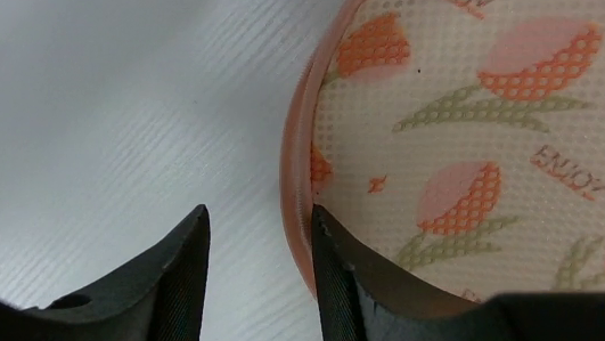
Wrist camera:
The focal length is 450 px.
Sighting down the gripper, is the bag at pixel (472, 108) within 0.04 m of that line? No.
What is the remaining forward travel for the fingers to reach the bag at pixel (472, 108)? 0.014 m.
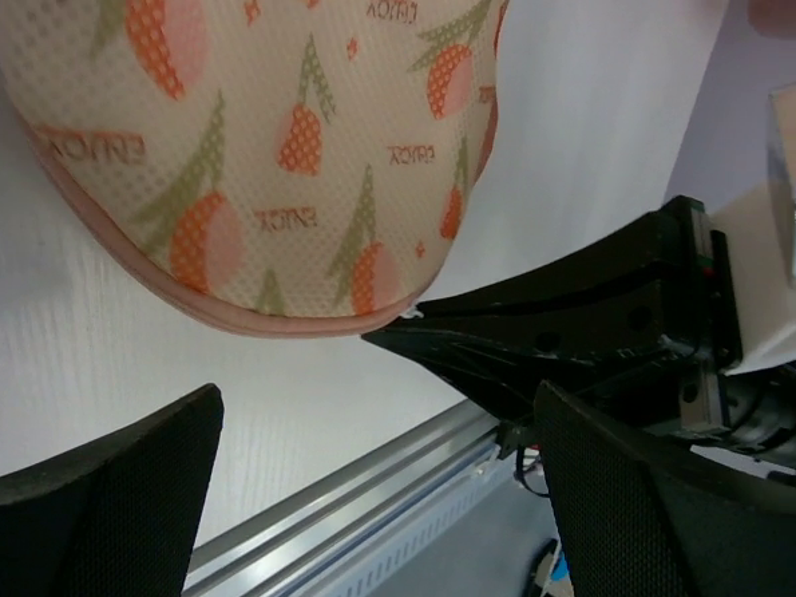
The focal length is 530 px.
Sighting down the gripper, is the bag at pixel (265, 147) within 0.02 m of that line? No.
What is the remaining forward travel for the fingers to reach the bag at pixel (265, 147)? 0.056 m.
